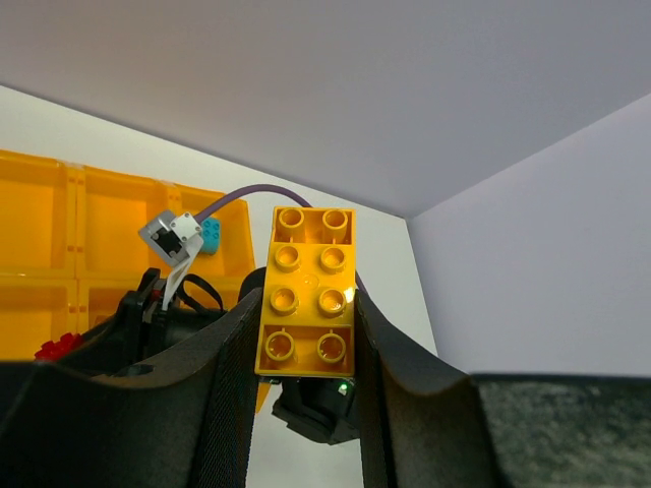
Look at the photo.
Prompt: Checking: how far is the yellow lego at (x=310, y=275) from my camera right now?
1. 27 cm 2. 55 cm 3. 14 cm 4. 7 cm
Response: 3. 14 cm

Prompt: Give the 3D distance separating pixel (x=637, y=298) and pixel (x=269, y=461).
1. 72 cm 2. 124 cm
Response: 1. 72 cm

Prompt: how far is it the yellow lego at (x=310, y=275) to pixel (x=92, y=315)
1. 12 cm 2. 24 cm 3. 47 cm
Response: 3. 47 cm

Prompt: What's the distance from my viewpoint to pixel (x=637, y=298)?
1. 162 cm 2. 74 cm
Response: 2. 74 cm

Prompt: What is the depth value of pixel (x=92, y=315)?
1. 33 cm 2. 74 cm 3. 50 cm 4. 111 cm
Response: 3. 50 cm

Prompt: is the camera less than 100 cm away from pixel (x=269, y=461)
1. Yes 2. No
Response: 1. Yes

